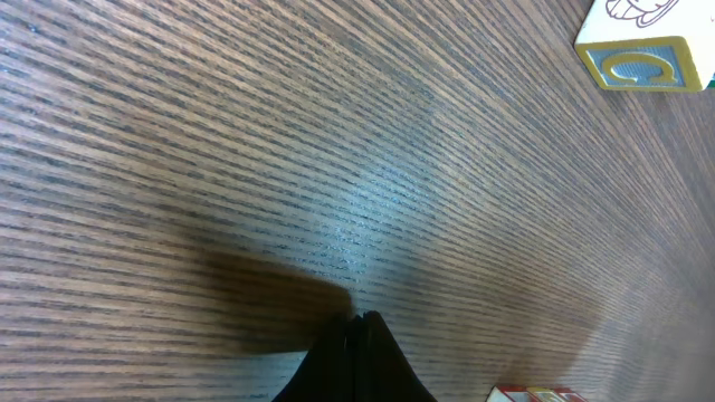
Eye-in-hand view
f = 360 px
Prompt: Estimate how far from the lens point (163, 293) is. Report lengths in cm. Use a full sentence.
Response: The picture puts point (163, 293) at a depth of 7.1 cm.

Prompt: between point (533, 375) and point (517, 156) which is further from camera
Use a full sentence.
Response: Of point (533, 375) and point (517, 156), the one with the larger depth is point (533, 375).

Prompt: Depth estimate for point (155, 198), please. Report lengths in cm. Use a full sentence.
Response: The camera depth at point (155, 198) is 6.5 cm.

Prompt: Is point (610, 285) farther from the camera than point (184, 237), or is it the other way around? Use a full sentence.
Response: Between point (610, 285) and point (184, 237), the one lying at greater depth is point (610, 285).

